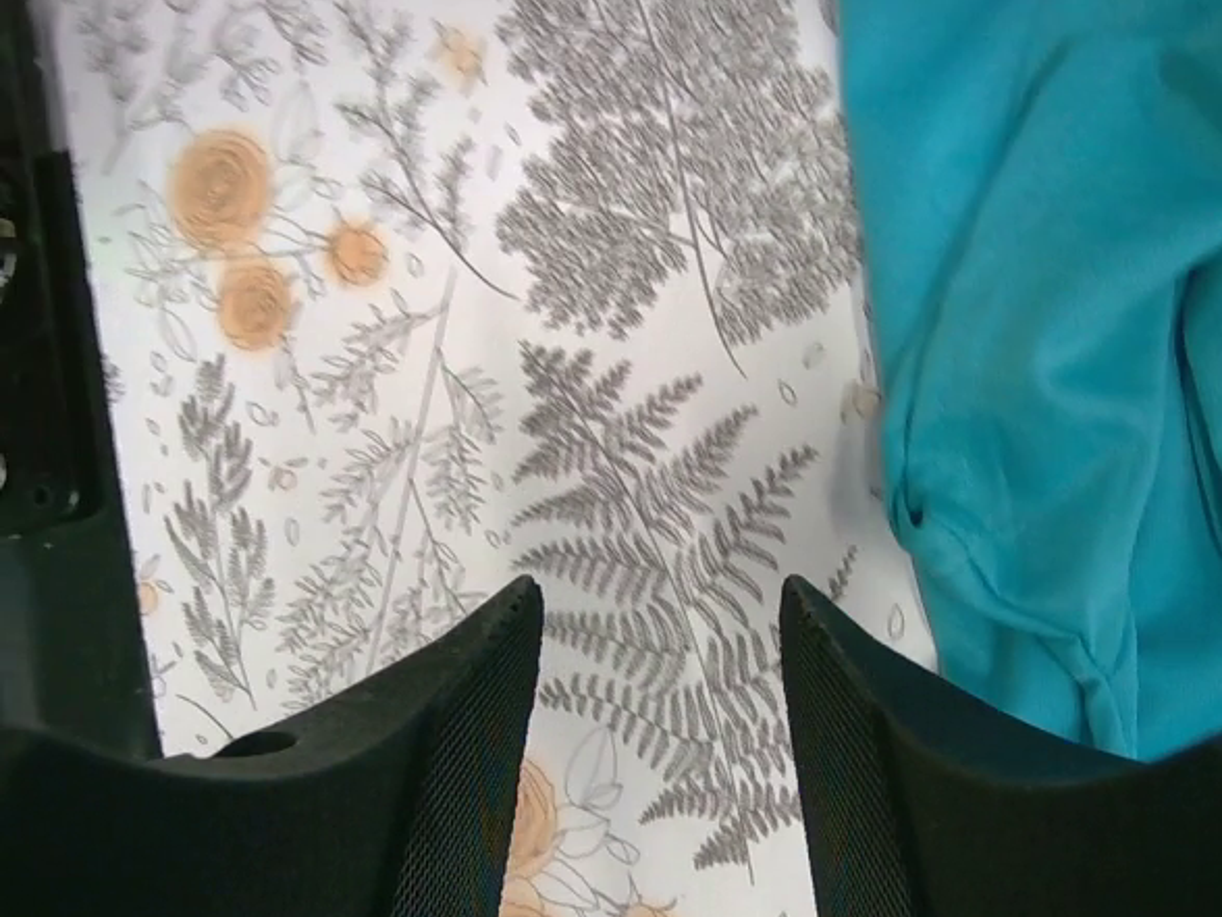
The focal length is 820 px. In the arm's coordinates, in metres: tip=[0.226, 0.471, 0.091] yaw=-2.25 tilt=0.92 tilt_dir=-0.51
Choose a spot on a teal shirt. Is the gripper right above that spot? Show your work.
Teal shirt: at (1092, 161)
Spot straight below the gripper: (724, 566)
Error right in the image ≈ 0.088 m
Error up in the image ≈ 0.094 m
Image right, in the arm's axes = (cos(yaw), sin(yaw)) = (cos(-2.25), sin(-2.25)) = (-0.628, -0.778)
Image up, in the arm's axes = (-sin(yaw), cos(yaw)) = (0.778, -0.628)
Move = error right × image right + error up × image up = 0.088 × (-0.628, -0.778) + 0.094 × (0.778, -0.628) = (0.018, -0.127) m
Goal = tip + move = (0.226, 0.471) + (0.018, -0.127) = (0.244, 0.344) m
Distance to move = √(0.018² + (-0.127)²) = 0.128 m
Lined up (within 0.02 m)? 0.128 ≥ 0.02, so no
